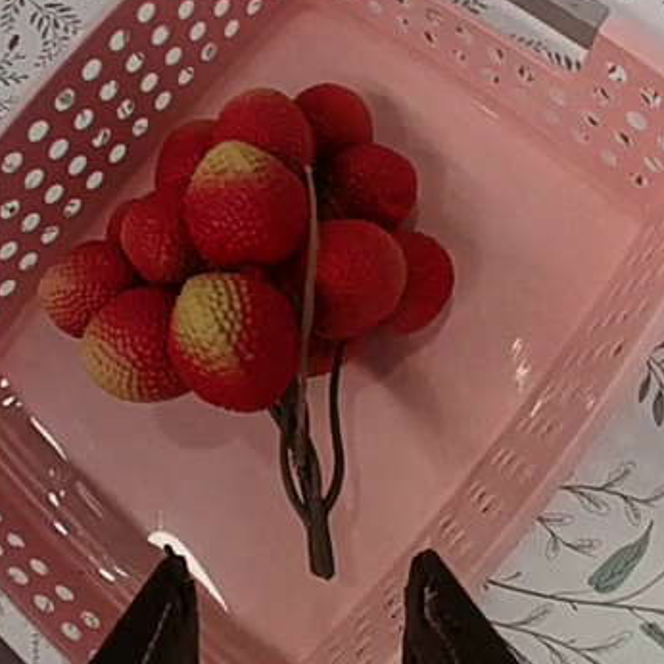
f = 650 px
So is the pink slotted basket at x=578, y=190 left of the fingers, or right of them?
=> right
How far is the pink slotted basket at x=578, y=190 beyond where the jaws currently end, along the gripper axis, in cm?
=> about 18 centimeters
